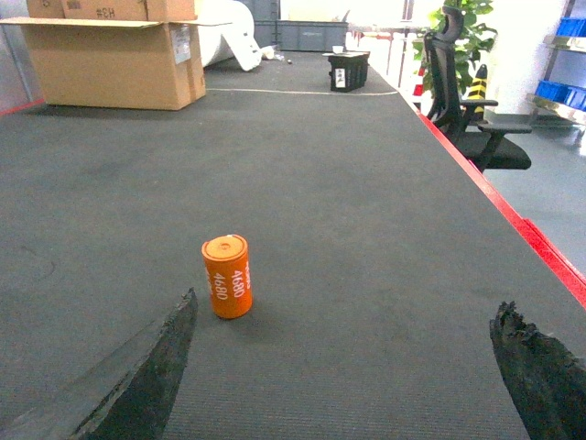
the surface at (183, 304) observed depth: 9.6 cm
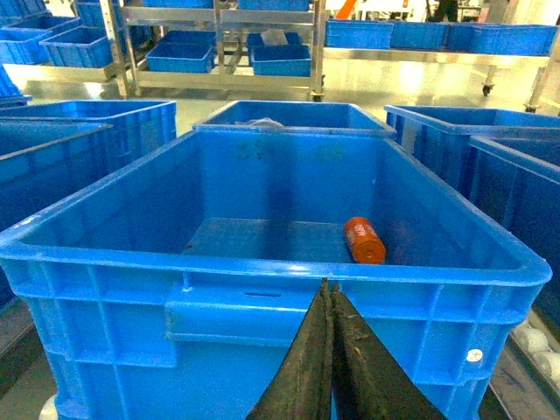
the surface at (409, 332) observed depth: 21.0 cm
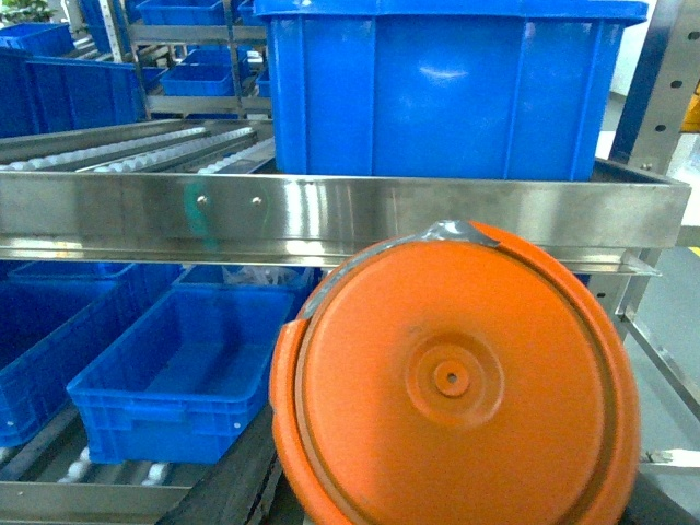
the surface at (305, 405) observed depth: 6.5 cm
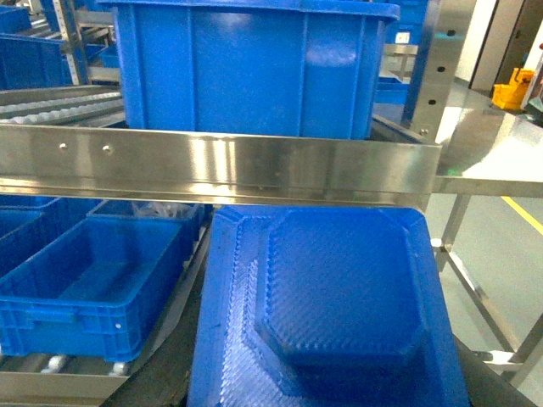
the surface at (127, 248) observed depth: 110.3 cm
